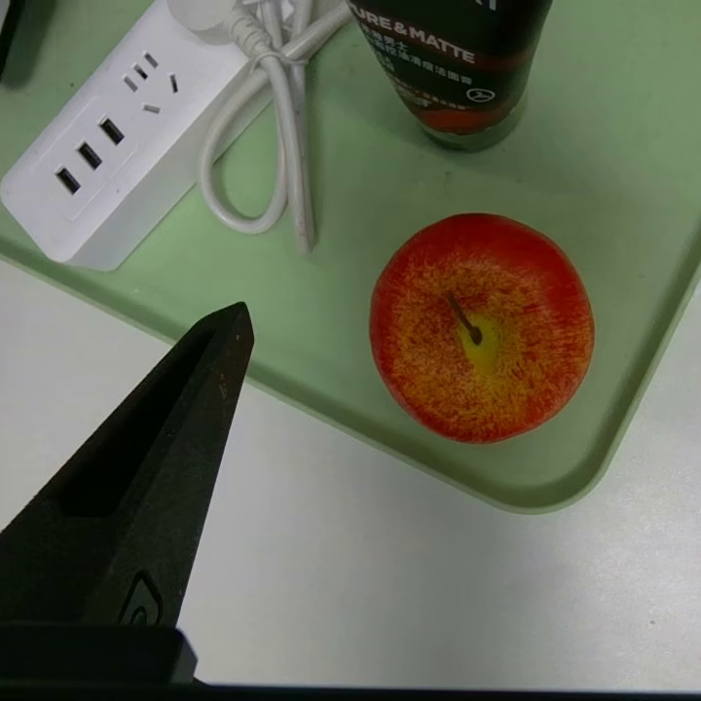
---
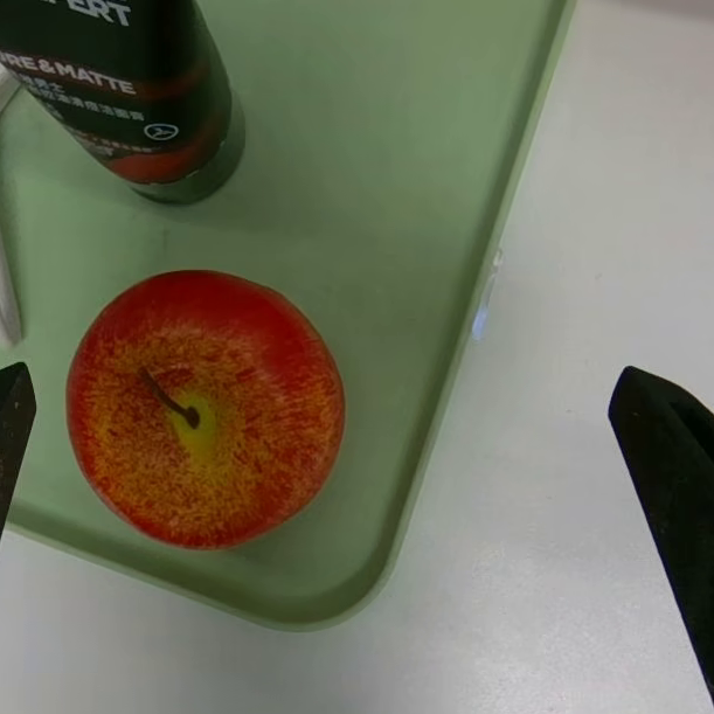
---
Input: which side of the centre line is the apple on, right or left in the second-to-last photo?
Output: right
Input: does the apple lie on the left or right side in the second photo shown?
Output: left
